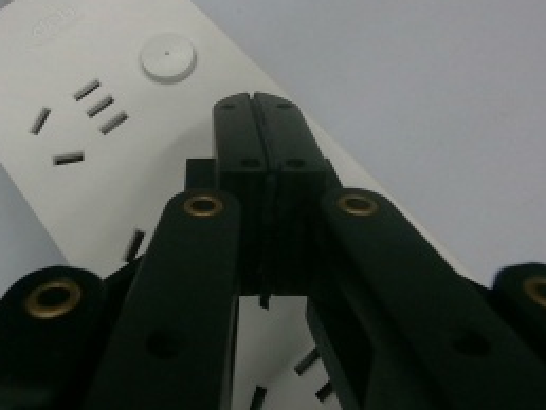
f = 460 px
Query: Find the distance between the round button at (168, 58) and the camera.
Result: 12.1 centimetres.
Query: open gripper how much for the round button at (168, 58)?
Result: 1.5 centimetres.
